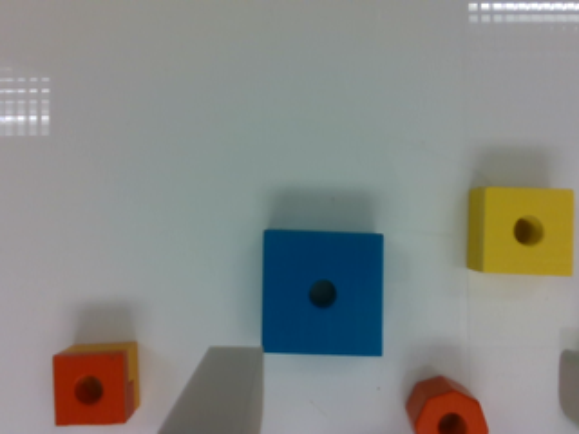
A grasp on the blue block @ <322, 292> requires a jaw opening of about 0.07 metres.
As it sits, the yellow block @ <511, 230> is 0.03 metres tall.
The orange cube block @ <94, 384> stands 0.03 metres high.
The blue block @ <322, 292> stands 0.03 metres high.
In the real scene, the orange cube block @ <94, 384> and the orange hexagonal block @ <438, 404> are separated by 0.20 metres, point to point.
